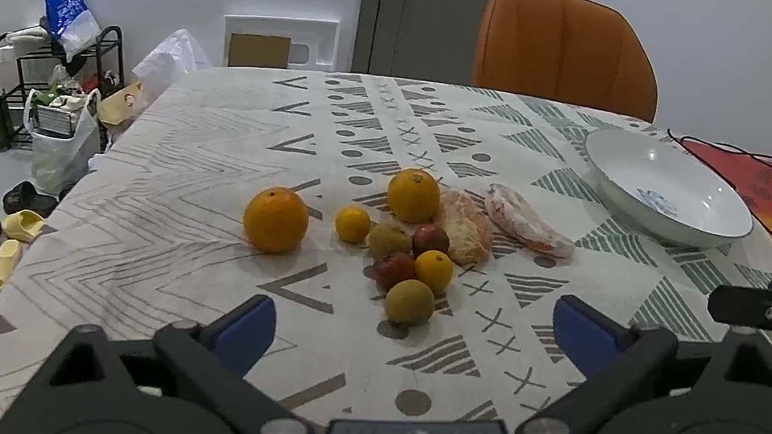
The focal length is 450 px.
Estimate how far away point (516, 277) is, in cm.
30.1
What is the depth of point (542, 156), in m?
0.462
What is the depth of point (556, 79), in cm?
91.4
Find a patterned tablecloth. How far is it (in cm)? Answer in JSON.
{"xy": [179, 177], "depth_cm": 31.1}
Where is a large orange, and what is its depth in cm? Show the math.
Position in the image: (276, 219)
Opposite edges: (276, 186), (276, 254)
Apparent span = 254 − 186 = 68 px
Actual span ≈ 4.2 cm
Distance from the camera = focal length × actual span ÷ apparent span = 450 × 4.2 ÷ 68 = 27.8 cm
